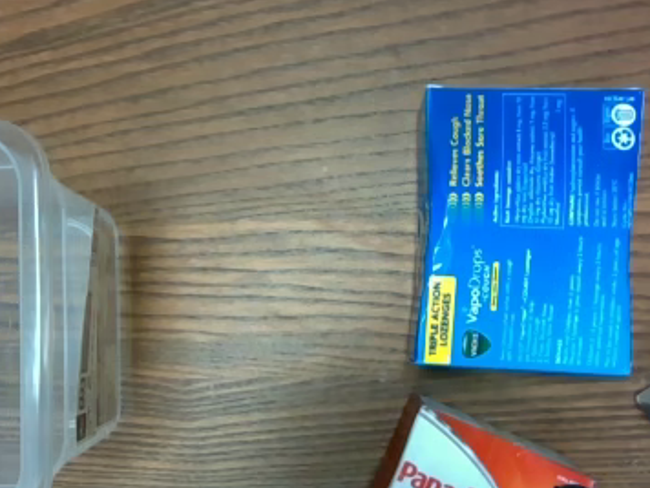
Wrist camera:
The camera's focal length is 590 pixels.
With the gripper fingers opening to 0.05m, is the blue box near column 532, row 148 narrow enough to fit between them?
Nope.

Horizontal centring check: should the blue box near column 532, row 148 move left or right, with the camera held still?
Left.

